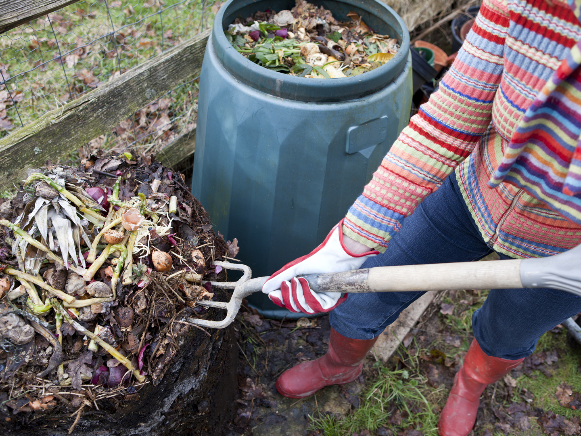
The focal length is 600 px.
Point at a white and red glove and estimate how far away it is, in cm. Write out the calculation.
Pixel: (313, 265)
Endpoints: (274, 303), (373, 250)
Span in pixels = √((373 - 274)² + (303 - 250)²) = 112 px
Physical span ≈ 18.8 cm
Depth = focal length · physical span / span in pixels = 600 · 18.8 / 112 = 100.7 cm
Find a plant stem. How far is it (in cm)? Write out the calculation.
Pixel: (97, 340)
Endpoints: (51, 301), (145, 379)
Span in pixels = √((145 - 51)² + (379 - 301)²) = 122 px
Physical span ≈ 20.8 cm
Depth = focal length · physical span / span in pixels = 600 · 20.8 / 122 = 102.3 cm
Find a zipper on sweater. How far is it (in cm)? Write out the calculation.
Pixel: (505, 218)
Endpoints: (488, 246), (521, 189)
Span in pixels = √((521 - 488)² + (246 - 189)²) = 66 px
Physical span ≈ 10.7 cm
Depth = focal length · physical span / span in pixels = 600 · 10.7 / 66 = 97.3 cm
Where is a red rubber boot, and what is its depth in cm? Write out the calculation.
Pixel: (327, 367)
Endpoints: (280, 393), (376, 339)
Span in pixels = √((376 - 280)² + (393 - 339)²) = 110 px
Physical span ≈ 27.1 cm
Depth = focal length · physical span / span in pixels = 600 · 27.1 / 110 = 147.8 cm
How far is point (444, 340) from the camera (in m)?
1.69
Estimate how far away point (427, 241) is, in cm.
111.8
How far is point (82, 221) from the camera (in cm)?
106.3
